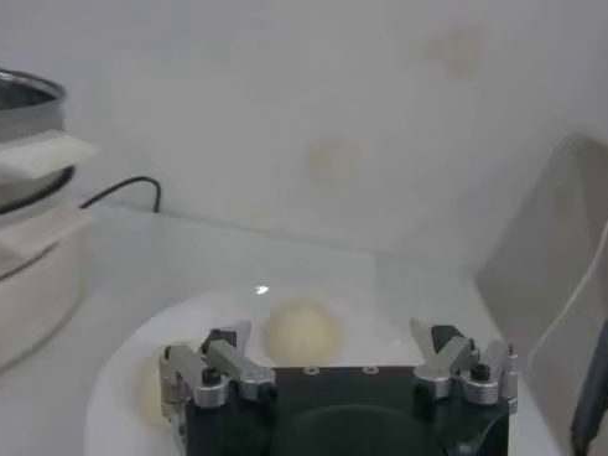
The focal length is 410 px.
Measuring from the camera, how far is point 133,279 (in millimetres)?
521

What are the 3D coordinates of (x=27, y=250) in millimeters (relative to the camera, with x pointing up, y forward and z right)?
(-18, 313, -211)

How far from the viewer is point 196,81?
58.4cm

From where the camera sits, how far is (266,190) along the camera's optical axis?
62.8 cm

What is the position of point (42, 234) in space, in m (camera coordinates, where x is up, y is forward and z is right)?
(-0.006, 0.330, -0.210)

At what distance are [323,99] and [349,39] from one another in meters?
0.084

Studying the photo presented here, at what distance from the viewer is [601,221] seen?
0.581 metres

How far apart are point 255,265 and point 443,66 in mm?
386

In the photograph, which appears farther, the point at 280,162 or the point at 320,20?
the point at 280,162

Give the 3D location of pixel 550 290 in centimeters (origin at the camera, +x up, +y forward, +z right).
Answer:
(-9.9, 63.0, 38.9)

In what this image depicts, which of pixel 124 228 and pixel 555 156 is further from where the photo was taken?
pixel 124 228

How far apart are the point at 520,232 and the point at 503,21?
0.963 feet

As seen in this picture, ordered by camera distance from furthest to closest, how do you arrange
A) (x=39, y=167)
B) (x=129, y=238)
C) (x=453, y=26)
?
1. (x=129, y=238)
2. (x=453, y=26)
3. (x=39, y=167)

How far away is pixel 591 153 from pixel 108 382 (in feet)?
2.133

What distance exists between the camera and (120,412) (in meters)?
0.331

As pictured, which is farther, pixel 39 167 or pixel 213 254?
pixel 213 254

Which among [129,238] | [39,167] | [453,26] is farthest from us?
[129,238]

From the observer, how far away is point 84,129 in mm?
627

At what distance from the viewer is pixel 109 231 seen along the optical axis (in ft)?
2.009

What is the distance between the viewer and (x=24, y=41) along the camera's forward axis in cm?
60.8

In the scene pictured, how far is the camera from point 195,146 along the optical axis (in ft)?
2.025

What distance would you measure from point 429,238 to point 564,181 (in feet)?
0.671

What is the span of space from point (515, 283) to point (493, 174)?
7.22 inches
